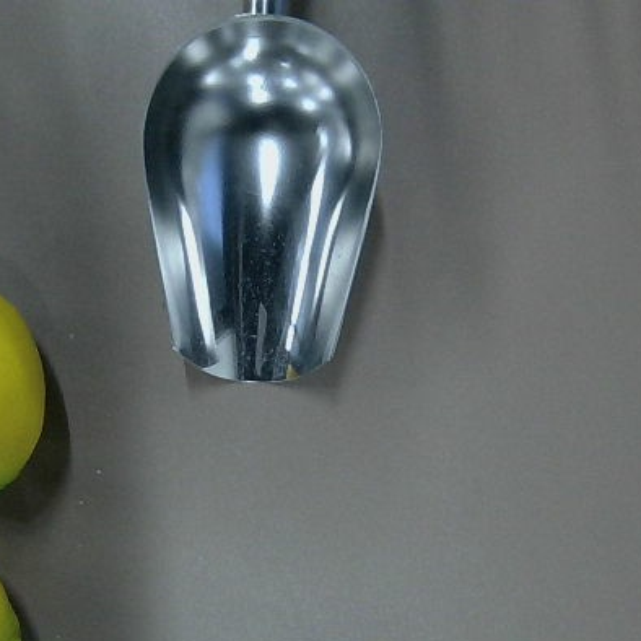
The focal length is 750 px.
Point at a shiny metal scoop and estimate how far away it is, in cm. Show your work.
Location: (264, 121)
Edges: (148, 190), (373, 190)
Size in the image = 373 − 148 = 225 px
Actual size ≈ 9.5 cm
Distance from the camera = focal length × actual size ÷ size in the image = 750 × 9.5 ÷ 225 = 31.7 cm
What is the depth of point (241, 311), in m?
0.331
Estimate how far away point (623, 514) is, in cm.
34.9
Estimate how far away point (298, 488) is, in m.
0.353
